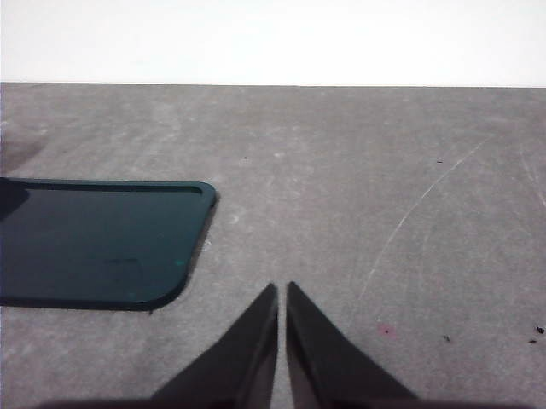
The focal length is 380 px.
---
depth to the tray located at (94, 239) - 326 mm
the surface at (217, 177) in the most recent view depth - 418 mm
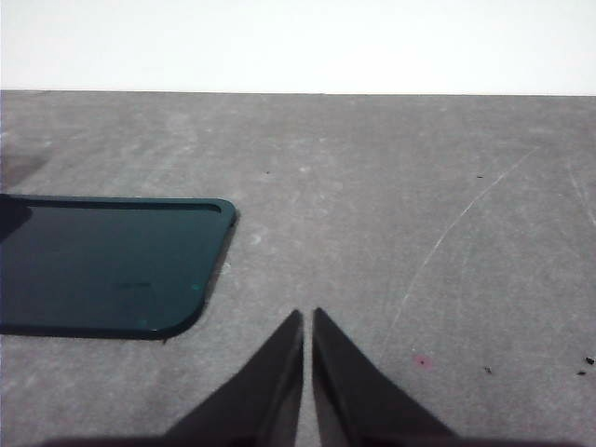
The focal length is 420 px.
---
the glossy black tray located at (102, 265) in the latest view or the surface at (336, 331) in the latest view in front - The surface at (336, 331) in the latest view
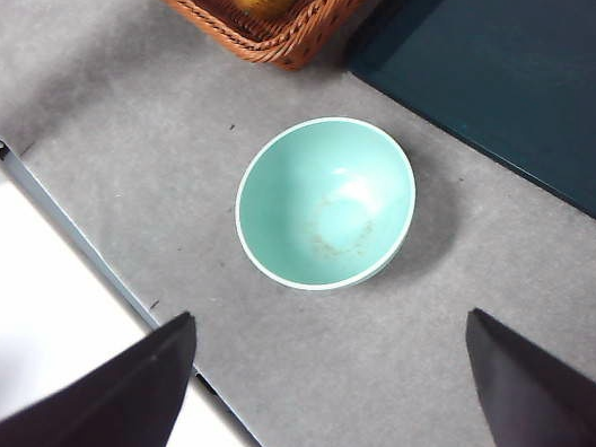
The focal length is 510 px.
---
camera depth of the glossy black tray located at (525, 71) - 365 mm
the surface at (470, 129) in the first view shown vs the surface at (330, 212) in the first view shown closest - The surface at (330, 212) in the first view shown
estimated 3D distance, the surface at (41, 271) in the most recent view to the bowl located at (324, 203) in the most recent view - 249 mm
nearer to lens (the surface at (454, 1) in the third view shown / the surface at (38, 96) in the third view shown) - The surface at (454, 1) in the third view shown
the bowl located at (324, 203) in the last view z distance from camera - 382 mm
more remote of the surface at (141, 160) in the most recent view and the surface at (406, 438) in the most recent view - The surface at (141, 160) in the most recent view
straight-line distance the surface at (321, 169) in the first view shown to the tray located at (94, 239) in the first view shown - 239 mm
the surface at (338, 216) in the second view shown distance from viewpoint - 382 mm
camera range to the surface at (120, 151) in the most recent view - 463 mm
